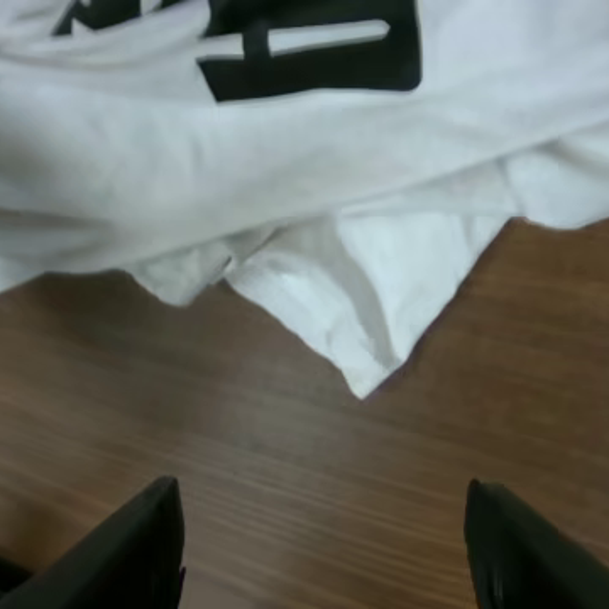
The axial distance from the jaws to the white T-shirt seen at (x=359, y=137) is eighteen centimetres.
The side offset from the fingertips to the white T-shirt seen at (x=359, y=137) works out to one centimetre to the right.
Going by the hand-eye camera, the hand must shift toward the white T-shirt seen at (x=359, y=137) up.
